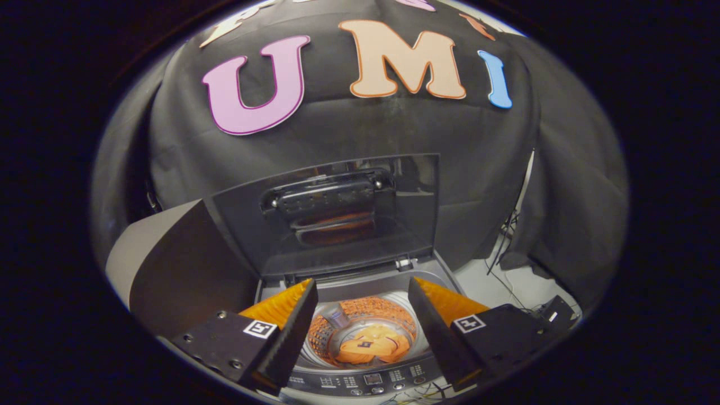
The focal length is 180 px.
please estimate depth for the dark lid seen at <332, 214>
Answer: approximately 26.2 centimetres
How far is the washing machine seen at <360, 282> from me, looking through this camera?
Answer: approximately 31.0 centimetres
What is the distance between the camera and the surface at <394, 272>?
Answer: approximately 32.2 centimetres
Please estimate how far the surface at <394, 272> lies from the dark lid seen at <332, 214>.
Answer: approximately 17.4 centimetres
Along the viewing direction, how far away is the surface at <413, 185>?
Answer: approximately 26.7 centimetres
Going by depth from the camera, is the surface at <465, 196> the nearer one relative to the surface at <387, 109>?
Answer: no
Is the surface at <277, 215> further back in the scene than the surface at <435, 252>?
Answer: no
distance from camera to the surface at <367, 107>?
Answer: approximately 37.0 centimetres
